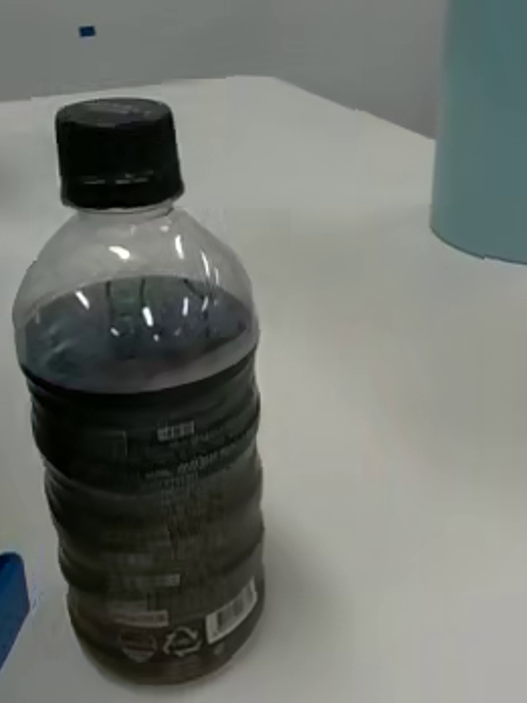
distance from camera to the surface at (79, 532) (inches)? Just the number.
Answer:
9.5
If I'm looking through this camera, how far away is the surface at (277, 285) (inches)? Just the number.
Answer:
21.1
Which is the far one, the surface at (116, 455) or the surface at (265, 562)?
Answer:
surface at (265, 562)
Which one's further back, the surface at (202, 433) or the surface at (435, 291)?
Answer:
surface at (435, 291)
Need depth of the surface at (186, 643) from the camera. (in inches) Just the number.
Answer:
10.1
